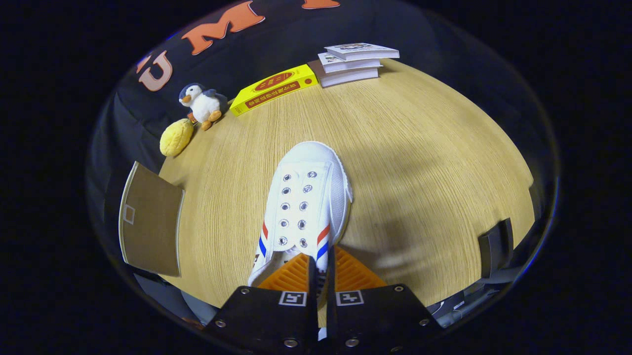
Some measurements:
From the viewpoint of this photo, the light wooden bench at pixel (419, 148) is 199 mm away.
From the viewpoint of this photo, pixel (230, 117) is 420 mm away.
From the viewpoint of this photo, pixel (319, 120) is 284 mm away.
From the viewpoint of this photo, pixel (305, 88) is 372 mm away.
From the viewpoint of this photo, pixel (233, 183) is 262 mm away.
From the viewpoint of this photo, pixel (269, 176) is 244 mm away.
